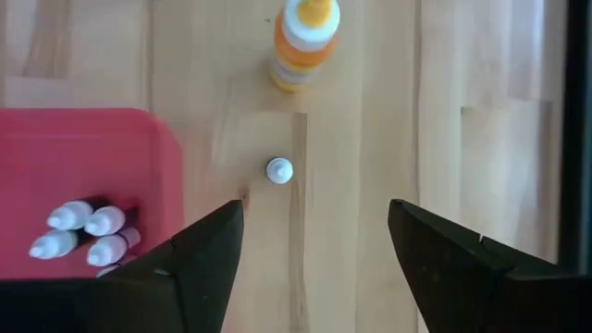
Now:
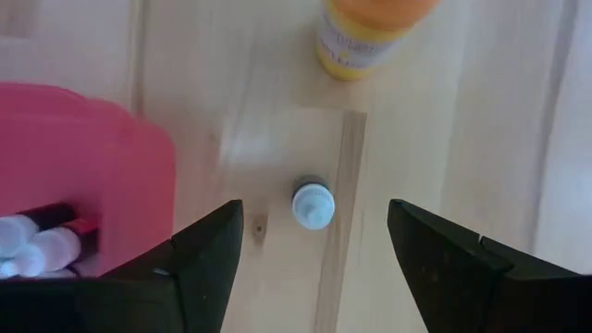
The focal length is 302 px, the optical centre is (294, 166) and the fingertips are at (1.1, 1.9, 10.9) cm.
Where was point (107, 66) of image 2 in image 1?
[126, 92]
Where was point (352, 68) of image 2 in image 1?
[295, 86]
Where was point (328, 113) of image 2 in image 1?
[282, 114]
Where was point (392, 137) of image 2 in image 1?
[325, 127]
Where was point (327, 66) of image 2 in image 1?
[279, 84]
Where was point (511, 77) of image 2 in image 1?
[394, 85]
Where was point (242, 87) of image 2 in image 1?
[223, 100]
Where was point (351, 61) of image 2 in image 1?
[294, 82]
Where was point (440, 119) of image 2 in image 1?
[354, 114]
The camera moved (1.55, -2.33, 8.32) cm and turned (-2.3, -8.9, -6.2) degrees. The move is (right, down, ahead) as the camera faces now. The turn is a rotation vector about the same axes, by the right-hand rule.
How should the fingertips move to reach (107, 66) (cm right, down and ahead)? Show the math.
Same point in image 1: (126, 92)
Lens distortion: small
With the camera's turn undone = (126, 92) rotated by (2.3, 8.9, 6.2) degrees = (190, 70)
Shift in x = 190 - 107 = 83 px
Pixels from centre = 190 - 294 = -104 px
Depth = (focal length * move right - pixels from centre * move ahead) / shift = (302 * 1.55 - (-104) * 8.32) / 83 = (468.1 - (-865.28)) / 83 = 1333.38 / 83 = 16.1 cm
Right of the camera = (x - centre x) * depth / focal length = (107 - 294) * 16.1 / 302 = -10.0 cm
Down from the camera = (y - centre y) * depth / focal length = (66 - 166) * 16.1 / 302 = -5.3 cm
Offset = (right, down, depth) - fingertips = (-10.0, -5.3, 16.1) - (1.1, 1.9, 10.9) = (-11.1, -7.2, 5.2) cm
Between the fingers? no
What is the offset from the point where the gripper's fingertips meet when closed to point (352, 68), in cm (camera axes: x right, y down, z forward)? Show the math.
Same point in image 1: (295, 86)
Lens distortion: small
With the camera's turn undone = (295, 86) rotated by (2.3, 8.9, 6.2) degrees = (352, 75)
Shift in y = 75 - 68 = 7 px, too small to triangulate
Depth by eye ≈ 13.5 cm
Right of the camera = (x - centre x) * depth / focal length = (352 - 294) * 13.5 / 302 = 2.6 cm
Down from the camera = (y - centre y) * depth / focal length = (68 - 166) * 13.5 / 302 = -4.4 cm
Offset = (right, down, depth) - fingertips = (2.6, -4.4, 13.5) - (1.1, 1.9, 10.9) = (1.5, -6.3, 2.6) cm
Between the fingers? no
